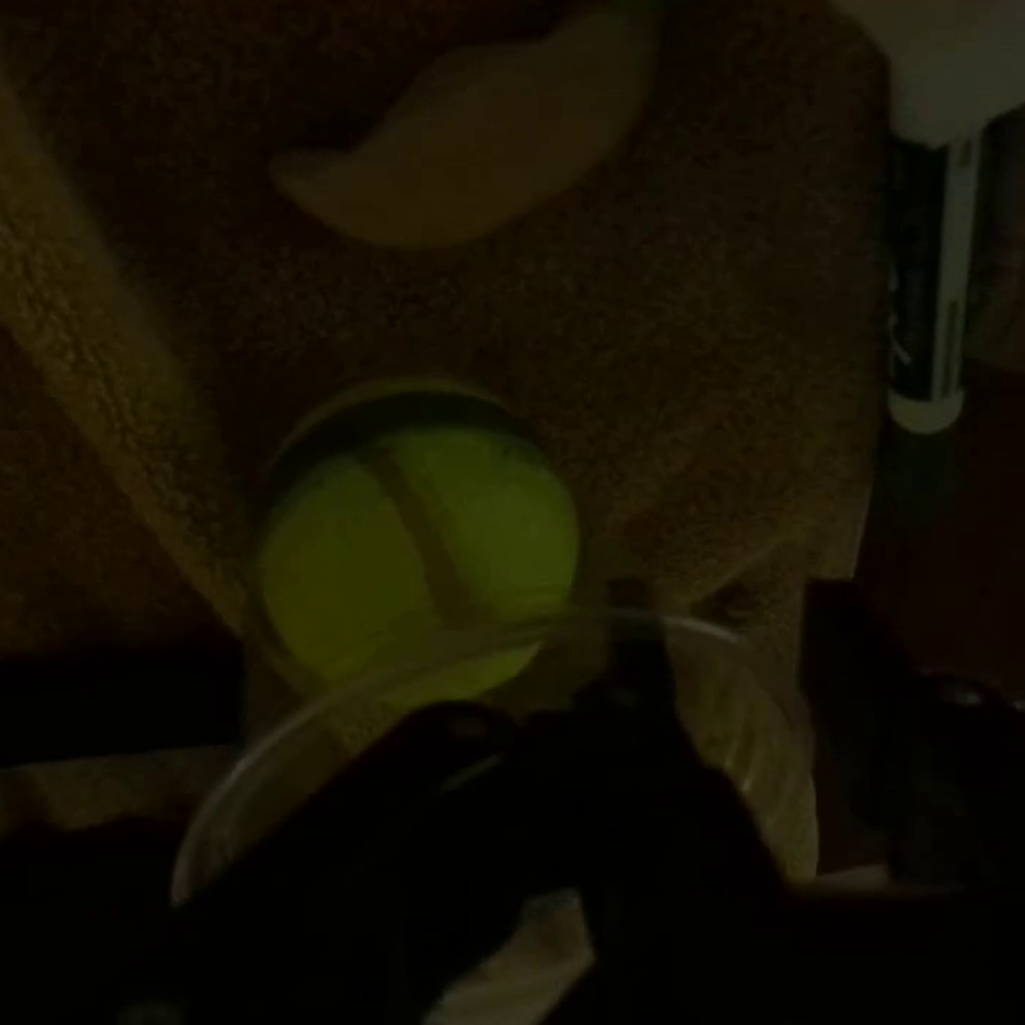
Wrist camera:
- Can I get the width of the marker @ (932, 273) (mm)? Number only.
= 15
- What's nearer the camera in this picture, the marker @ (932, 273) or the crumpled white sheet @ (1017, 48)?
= crumpled white sheet
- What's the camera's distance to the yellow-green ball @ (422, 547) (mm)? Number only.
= 192
